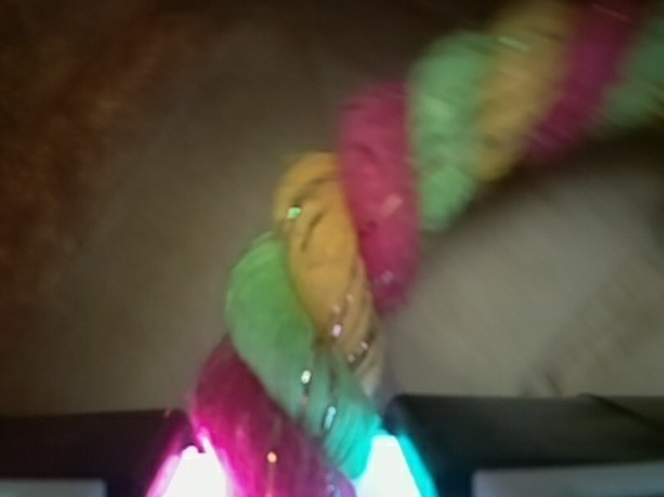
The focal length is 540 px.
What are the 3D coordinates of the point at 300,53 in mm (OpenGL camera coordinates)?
(-6, 40, -110)

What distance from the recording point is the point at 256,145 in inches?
4.23

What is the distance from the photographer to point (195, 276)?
10.3cm

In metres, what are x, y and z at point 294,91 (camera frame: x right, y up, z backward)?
(-0.007, 0.032, -0.109)

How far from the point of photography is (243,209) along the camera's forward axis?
4.12 inches

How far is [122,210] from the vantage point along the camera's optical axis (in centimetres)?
10.6

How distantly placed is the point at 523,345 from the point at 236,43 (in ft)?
0.264

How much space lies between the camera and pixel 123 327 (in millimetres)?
101

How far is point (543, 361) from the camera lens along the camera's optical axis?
93mm

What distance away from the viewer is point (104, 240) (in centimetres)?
10.5

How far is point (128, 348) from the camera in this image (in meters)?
0.100

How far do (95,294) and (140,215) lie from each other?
1.8 centimetres

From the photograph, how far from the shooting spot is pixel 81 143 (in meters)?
0.104

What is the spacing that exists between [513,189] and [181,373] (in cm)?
6.9

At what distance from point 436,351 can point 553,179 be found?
3.7 centimetres

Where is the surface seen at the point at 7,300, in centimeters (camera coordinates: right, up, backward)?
(-6.5, -1.1, -10.2)

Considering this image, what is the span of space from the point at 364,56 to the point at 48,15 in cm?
6.0
